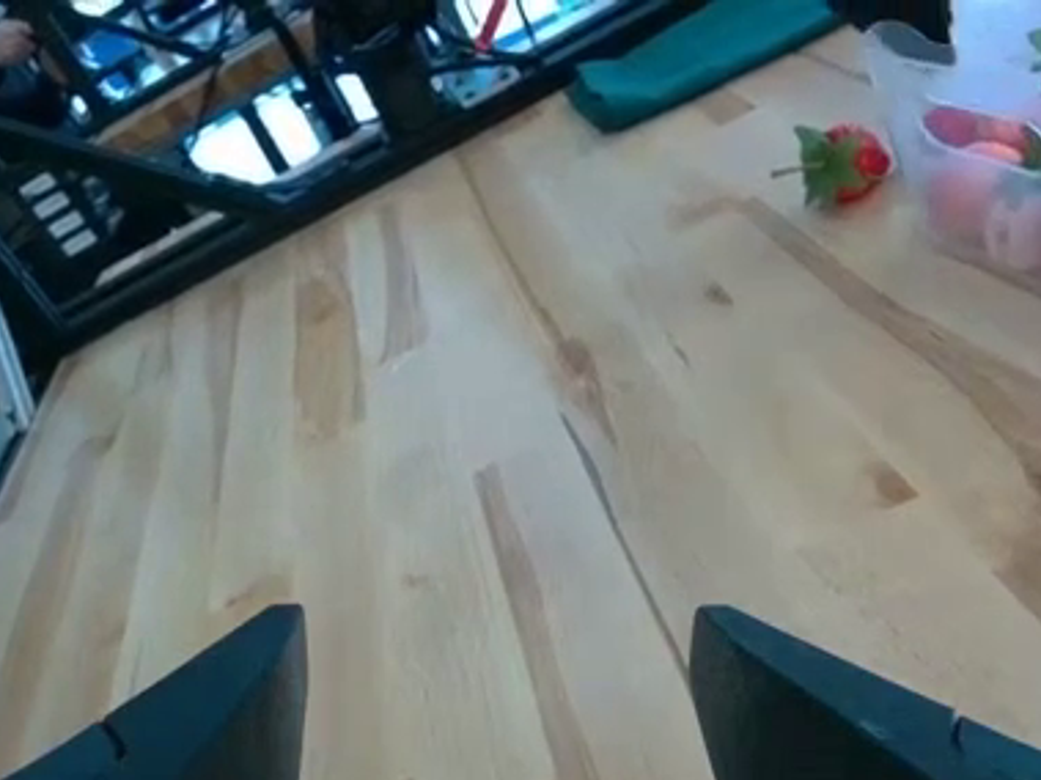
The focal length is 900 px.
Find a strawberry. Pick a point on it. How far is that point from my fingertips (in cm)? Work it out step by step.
Where the fingertips would meet: pixel (529, 647), depth ≈ 10.9 cm
Strawberry: pixel (847, 163), depth ≈ 39.2 cm
Forward = object depth - fingertip depth = 39.2 - 10.9 = 28.3 cm
Right of the fingertips ≈ 16.8 cm
Down from the fingertips ≈ -16.5 cm
Distance = √(forward² + right² + down²) = √(28.3² + 16.8² + (-16.5)²) = 36.8 cm
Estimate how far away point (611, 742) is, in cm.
25.3
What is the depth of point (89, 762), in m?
0.07
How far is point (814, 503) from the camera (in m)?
0.28
